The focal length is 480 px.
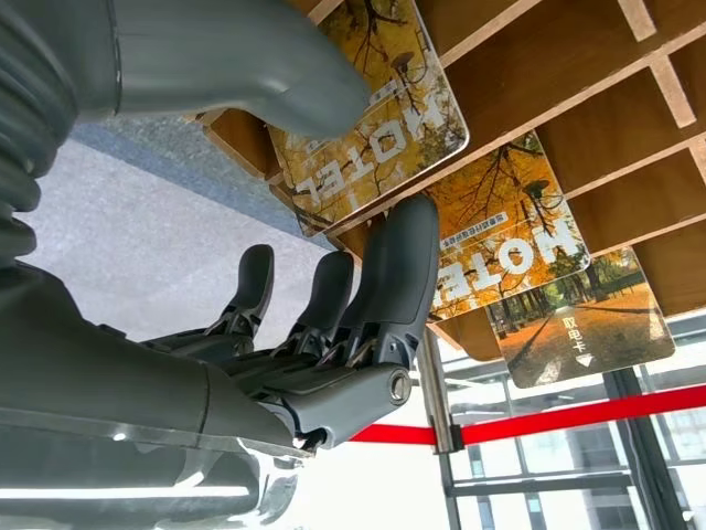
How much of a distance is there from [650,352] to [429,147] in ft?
0.351

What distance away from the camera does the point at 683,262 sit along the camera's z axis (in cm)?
15.8

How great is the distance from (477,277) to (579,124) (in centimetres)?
5.3

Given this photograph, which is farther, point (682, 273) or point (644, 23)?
point (682, 273)

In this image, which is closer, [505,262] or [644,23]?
[644,23]

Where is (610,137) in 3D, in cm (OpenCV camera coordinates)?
(7.1, -3.5, 13.3)

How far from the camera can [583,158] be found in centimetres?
13.7

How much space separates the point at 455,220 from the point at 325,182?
4.6 cm

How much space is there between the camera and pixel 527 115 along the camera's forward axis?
12.5cm

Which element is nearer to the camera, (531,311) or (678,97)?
(678,97)

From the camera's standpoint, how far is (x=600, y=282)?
0.164 m

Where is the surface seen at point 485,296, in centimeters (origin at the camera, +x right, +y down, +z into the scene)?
(4.1, 1.0, 14.8)

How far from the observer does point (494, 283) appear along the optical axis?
0.482ft

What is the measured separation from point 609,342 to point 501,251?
0.056 meters

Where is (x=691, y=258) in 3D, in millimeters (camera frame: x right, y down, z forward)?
(110, -2, 157)

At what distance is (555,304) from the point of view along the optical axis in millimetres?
172

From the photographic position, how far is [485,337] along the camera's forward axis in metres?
0.191

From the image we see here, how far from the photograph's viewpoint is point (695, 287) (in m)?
0.156

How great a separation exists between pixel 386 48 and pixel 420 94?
0.052 feet

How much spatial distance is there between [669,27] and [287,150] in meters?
0.097

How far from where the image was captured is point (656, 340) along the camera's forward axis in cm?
15.9
